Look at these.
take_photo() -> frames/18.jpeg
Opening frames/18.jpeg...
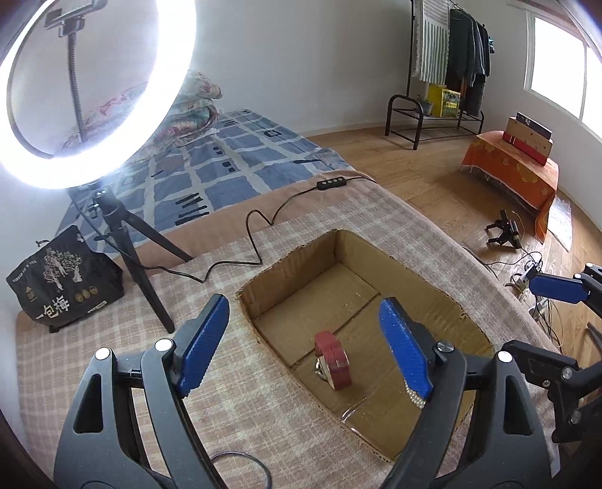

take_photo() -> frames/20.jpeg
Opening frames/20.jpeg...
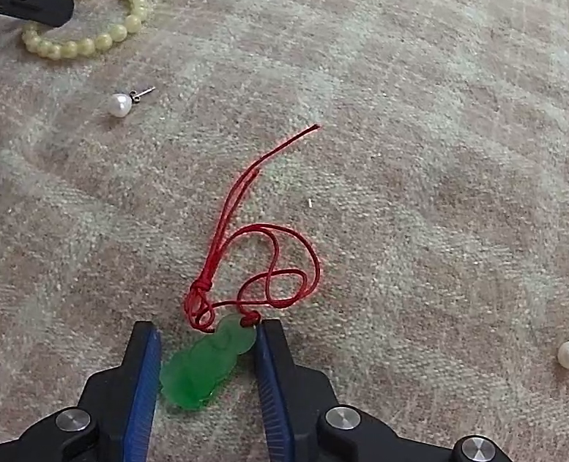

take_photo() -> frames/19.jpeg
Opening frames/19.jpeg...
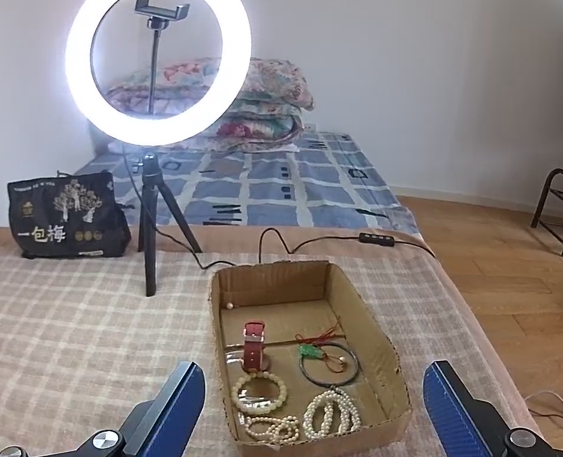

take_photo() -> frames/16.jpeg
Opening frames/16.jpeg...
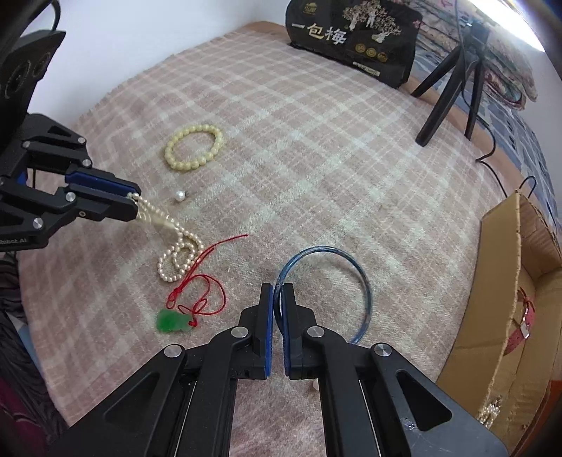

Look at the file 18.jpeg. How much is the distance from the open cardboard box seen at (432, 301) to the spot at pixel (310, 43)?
165.5 cm
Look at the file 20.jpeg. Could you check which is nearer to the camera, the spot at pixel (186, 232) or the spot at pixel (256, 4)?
the spot at pixel (186, 232)
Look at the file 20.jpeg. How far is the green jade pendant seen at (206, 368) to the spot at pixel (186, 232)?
4.2 cm
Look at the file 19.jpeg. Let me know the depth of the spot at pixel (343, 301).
45.8 cm
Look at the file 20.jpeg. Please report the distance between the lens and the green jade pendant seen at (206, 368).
11.5 cm
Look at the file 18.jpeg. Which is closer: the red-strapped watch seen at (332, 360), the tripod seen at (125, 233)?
the red-strapped watch
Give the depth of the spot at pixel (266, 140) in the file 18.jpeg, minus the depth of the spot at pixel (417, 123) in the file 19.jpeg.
-87.3 cm
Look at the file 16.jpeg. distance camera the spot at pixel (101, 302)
13.3 cm
